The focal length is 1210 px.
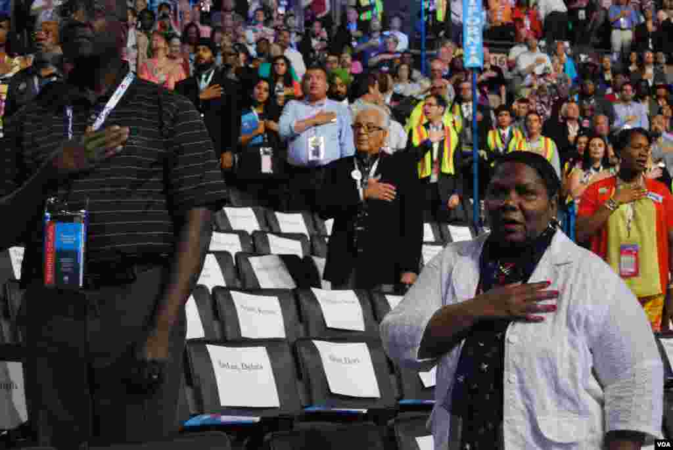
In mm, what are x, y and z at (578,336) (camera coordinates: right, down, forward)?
(625, 287, 3113)

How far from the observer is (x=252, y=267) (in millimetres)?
7809

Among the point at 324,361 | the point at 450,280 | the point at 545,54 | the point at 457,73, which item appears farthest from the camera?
the point at 545,54

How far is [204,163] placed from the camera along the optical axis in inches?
117

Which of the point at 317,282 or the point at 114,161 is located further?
the point at 317,282

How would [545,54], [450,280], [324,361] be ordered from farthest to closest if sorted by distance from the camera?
[545,54]
[324,361]
[450,280]

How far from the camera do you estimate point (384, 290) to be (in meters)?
7.30

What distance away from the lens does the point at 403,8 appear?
55.3 ft

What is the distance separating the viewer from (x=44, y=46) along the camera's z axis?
24.6 ft

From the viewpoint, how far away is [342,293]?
22.3ft

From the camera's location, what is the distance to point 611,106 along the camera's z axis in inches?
601

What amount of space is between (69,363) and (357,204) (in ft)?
14.5

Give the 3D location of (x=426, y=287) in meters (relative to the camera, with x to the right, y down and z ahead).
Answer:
(0.25, 0.18, 3.41)

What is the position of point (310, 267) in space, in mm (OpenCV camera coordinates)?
(-174, 287, 8102)

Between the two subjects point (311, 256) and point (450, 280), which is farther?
point (311, 256)

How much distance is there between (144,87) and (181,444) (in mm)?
924

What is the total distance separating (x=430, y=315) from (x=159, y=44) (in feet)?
26.3

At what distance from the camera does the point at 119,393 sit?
2.84 meters

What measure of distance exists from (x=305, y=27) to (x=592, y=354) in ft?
43.2

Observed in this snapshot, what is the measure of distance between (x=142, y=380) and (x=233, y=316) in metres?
3.52

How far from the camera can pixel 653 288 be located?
6574 mm

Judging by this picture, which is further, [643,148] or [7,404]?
[643,148]

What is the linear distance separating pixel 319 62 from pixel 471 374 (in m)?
9.71
